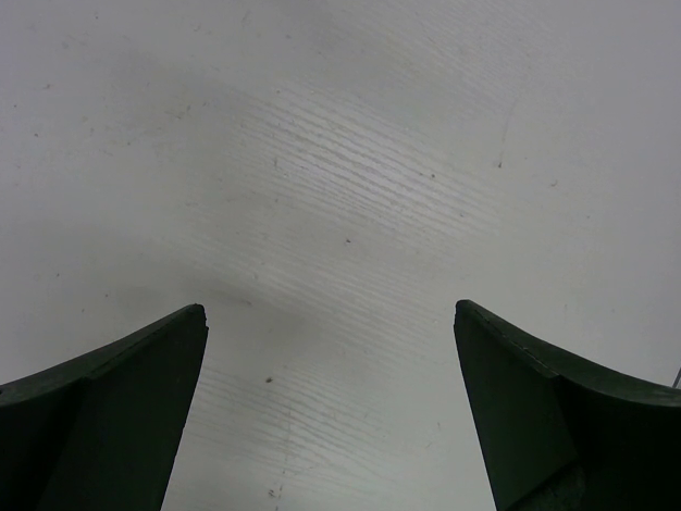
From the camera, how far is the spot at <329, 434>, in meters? 0.242 m
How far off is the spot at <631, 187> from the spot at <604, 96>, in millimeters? 59 mm
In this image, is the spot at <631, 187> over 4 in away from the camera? yep
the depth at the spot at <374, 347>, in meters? 0.242 m
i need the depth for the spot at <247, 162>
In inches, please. 8.8 in
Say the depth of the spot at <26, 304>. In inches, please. 8.3 in
